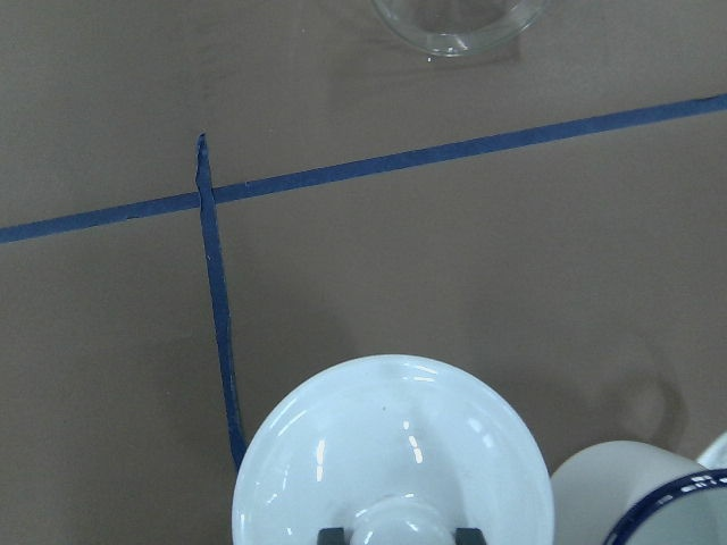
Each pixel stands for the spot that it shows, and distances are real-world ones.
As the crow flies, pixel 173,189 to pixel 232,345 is 10 centimetres.
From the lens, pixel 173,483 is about 30 centimetres away.
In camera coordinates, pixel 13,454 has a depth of 31 centimetres.
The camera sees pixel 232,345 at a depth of 31 centimetres.
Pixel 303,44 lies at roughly 33 centimetres from the camera.
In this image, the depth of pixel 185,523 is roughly 29 centimetres.
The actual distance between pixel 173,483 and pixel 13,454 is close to 10 centimetres.
